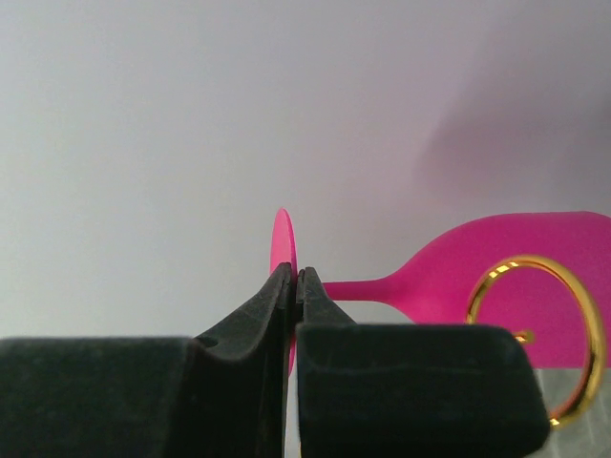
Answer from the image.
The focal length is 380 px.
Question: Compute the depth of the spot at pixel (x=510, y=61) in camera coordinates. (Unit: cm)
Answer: Close to 19 cm.

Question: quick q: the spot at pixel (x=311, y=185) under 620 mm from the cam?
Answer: yep

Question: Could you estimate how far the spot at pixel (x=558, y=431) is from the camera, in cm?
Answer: It's 38 cm away.

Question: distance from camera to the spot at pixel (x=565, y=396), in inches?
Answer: The depth is 15 in.

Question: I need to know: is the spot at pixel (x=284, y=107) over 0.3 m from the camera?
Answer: nope

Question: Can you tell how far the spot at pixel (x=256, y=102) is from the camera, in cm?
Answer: The depth is 21 cm.

